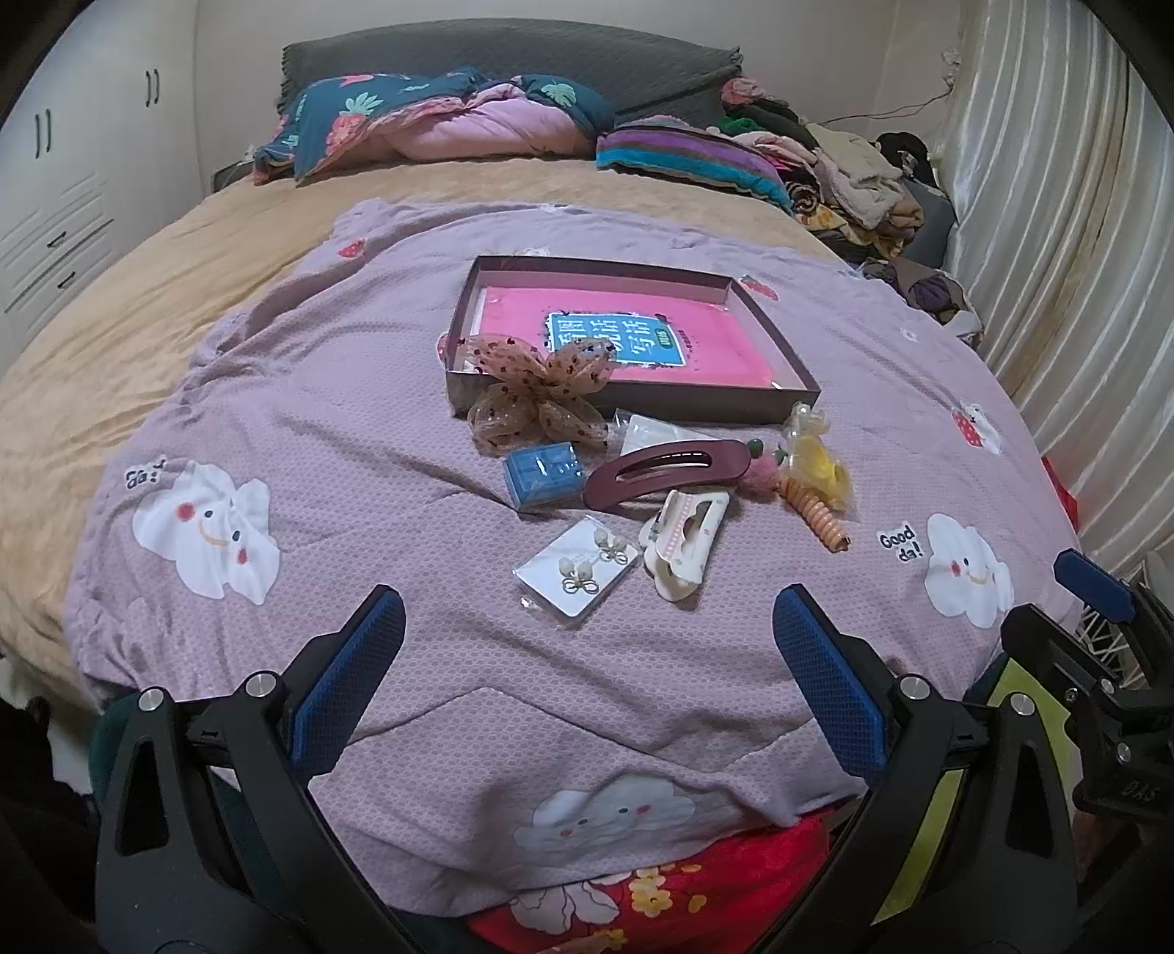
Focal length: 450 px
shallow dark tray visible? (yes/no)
yes

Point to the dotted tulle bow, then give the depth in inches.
<540, 393>, 11.3 inches

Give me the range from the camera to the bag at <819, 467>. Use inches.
11.7

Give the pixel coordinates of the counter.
no counter visible

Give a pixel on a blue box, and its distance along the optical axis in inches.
<544, 478>, 10.3 inches

